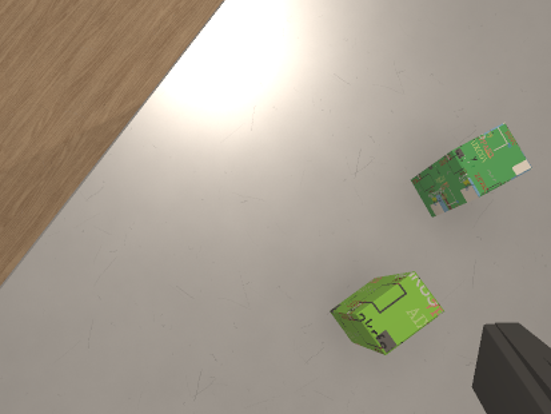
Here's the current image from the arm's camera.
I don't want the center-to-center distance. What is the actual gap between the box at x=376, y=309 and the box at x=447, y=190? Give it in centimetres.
5.3 cm.
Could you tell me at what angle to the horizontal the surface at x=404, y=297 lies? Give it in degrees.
0°.
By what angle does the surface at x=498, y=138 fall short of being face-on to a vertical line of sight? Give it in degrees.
0°.
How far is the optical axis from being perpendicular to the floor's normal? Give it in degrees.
80°.
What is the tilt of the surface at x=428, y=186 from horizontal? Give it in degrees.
90°.
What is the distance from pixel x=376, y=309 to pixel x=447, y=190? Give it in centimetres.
9.4 cm.
